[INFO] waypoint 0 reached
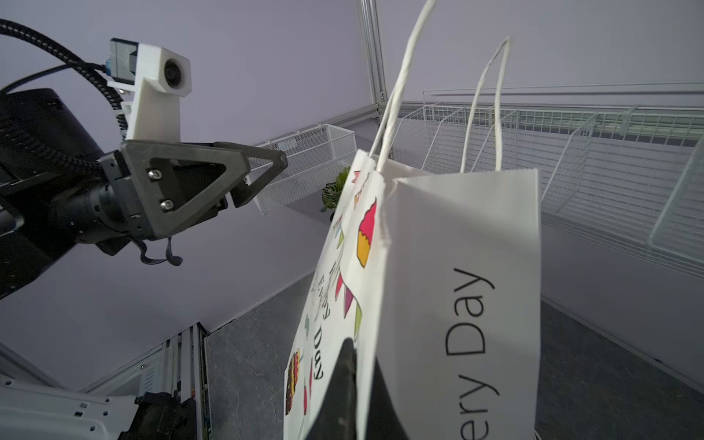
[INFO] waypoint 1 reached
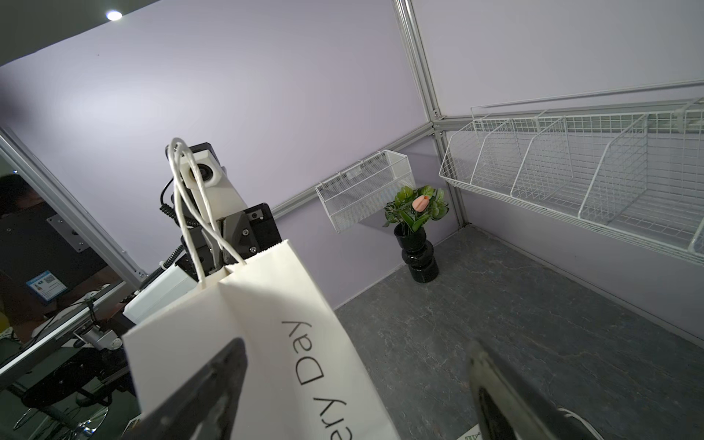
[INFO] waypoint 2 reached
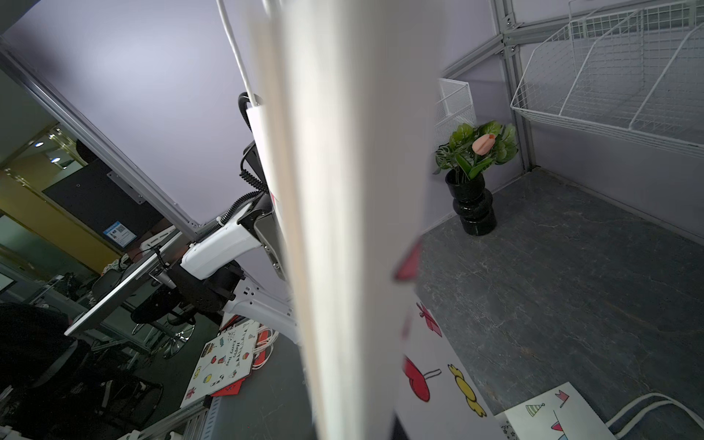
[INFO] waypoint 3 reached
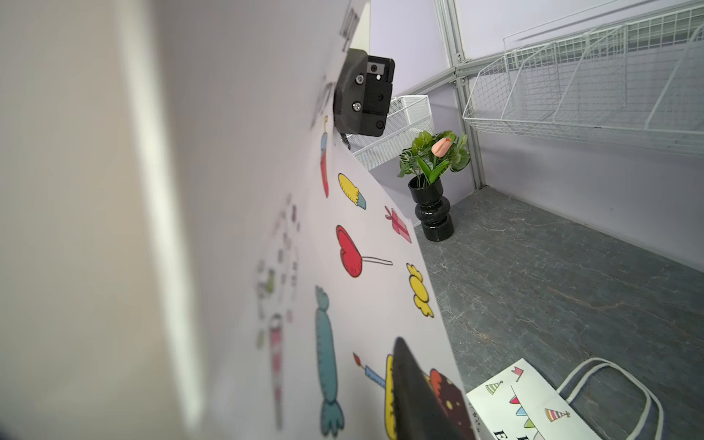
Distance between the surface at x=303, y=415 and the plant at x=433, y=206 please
68.9 centimeters
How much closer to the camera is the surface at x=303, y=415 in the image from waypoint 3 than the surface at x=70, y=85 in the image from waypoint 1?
50.6 centimeters
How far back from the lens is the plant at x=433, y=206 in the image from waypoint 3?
70.5 centimeters
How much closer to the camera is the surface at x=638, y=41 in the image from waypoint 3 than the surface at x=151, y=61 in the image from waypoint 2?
19.5 centimeters
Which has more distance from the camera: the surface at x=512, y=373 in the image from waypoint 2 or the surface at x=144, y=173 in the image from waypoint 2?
The surface at x=144, y=173 in the image from waypoint 2
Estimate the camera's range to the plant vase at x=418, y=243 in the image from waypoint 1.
74.2 centimeters
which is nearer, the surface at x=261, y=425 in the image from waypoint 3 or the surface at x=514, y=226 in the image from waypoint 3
The surface at x=261, y=425 in the image from waypoint 3
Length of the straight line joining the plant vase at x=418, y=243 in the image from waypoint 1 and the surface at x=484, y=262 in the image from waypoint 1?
21.9 centimeters
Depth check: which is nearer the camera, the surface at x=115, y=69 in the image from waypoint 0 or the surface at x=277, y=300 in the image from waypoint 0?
The surface at x=115, y=69 in the image from waypoint 0
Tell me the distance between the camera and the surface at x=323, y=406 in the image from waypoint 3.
6.9 centimeters
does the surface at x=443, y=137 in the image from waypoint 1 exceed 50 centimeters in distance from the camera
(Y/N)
Y
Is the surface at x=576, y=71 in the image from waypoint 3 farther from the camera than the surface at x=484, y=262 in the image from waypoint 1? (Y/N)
N
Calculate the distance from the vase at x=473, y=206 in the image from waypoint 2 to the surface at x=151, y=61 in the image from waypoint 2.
84.9 centimeters
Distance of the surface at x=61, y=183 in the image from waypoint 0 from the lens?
18.3 centimeters
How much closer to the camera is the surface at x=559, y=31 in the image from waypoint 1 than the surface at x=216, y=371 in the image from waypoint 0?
17.7 centimeters
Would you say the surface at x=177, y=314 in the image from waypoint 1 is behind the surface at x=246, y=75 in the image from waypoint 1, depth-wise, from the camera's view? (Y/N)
N
